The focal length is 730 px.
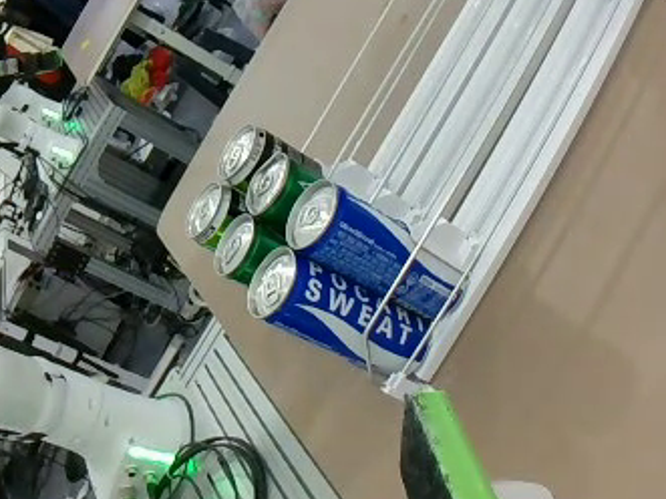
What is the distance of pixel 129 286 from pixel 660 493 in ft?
8.464

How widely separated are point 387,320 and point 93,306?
297.7cm

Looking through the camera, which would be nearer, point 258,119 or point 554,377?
point 554,377

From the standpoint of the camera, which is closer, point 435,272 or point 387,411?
point 435,272

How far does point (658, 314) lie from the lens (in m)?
0.414

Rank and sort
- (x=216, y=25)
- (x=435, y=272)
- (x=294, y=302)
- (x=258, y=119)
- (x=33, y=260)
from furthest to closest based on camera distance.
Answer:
(x=216, y=25), (x=33, y=260), (x=258, y=119), (x=435, y=272), (x=294, y=302)

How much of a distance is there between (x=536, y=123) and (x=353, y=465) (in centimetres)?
30.4

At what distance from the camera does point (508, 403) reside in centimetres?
47.4

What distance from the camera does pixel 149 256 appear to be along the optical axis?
295.6cm

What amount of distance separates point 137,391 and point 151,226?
2.273 feet

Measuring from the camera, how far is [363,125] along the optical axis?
0.768m

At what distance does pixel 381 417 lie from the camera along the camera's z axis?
0.564 m

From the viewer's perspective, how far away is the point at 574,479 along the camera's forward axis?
41.0cm

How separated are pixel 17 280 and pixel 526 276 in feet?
9.213

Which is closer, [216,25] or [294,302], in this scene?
[294,302]

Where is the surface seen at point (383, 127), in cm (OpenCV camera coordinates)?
(5.2, -12.3, 73.4)

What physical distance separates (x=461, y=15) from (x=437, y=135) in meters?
0.145

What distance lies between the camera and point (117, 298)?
10.707 ft

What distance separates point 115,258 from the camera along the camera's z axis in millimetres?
2907

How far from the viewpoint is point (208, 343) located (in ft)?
3.775

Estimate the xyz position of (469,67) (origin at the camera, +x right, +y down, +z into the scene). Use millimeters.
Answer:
(128, -166, 653)

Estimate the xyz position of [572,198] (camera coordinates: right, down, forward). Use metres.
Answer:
(0.172, -0.036, 0.507)

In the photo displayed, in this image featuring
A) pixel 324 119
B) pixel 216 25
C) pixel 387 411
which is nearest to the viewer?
pixel 387 411
